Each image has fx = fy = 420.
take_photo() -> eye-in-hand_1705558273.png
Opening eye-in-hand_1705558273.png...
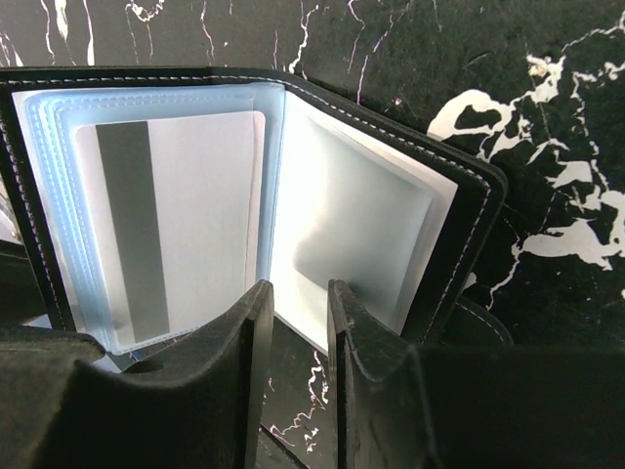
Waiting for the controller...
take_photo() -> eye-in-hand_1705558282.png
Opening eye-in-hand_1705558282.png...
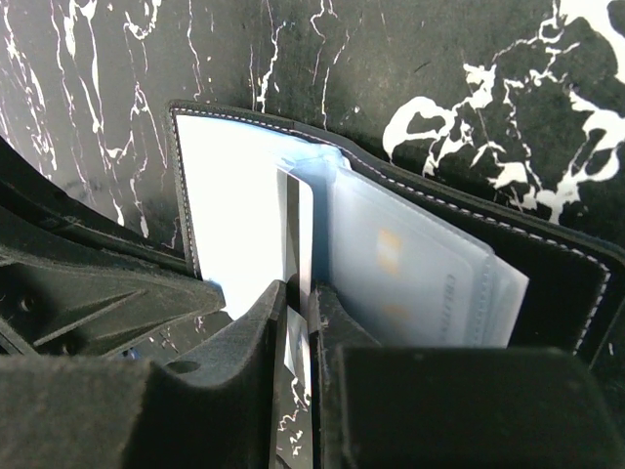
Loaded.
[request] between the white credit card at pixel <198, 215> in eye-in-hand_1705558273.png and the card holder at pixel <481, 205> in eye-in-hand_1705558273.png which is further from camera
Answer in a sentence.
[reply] Looking at the white credit card at pixel <198, 215> in eye-in-hand_1705558273.png and the card holder at pixel <481, 205> in eye-in-hand_1705558273.png, the one further back is the white credit card.
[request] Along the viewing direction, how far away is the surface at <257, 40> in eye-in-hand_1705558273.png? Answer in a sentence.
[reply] Relative to the camera, the surface at <257, 40> in eye-in-hand_1705558273.png sits at a depth of 138 mm.
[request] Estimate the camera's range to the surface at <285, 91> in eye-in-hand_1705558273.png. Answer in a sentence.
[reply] From the look of it, the surface at <285, 91> in eye-in-hand_1705558273.png is 132 mm from the camera.
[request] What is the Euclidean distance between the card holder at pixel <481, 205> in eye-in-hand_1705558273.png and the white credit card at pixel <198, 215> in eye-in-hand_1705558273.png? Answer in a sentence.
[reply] From the card holder at pixel <481, 205> in eye-in-hand_1705558273.png to the white credit card at pixel <198, 215> in eye-in-hand_1705558273.png it is 87 mm.
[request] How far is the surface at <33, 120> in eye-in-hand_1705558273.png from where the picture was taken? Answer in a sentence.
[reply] The surface at <33, 120> in eye-in-hand_1705558273.png lies at roughly 103 mm from the camera.
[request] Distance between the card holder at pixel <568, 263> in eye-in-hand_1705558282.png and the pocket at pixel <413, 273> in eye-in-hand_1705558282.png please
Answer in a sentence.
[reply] The pocket at pixel <413, 273> in eye-in-hand_1705558282.png lies at a distance from the card holder at pixel <568, 263> in eye-in-hand_1705558282.png of about 38 mm.
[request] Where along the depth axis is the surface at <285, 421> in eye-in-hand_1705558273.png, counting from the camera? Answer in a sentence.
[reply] The depth of the surface at <285, 421> in eye-in-hand_1705558273.png is 230 mm.
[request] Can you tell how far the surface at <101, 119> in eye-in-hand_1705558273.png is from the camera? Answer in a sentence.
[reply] Along the camera's viewing axis, the surface at <101, 119> in eye-in-hand_1705558273.png is 110 mm out.
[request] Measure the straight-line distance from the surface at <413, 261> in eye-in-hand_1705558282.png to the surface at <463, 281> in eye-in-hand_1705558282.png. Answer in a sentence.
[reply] The surface at <413, 261> in eye-in-hand_1705558282.png and the surface at <463, 281> in eye-in-hand_1705558282.png sit about 15 mm from each other.
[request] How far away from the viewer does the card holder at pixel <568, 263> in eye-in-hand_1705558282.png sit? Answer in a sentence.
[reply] The camera is separated from the card holder at pixel <568, 263> in eye-in-hand_1705558282.png by 91 mm.
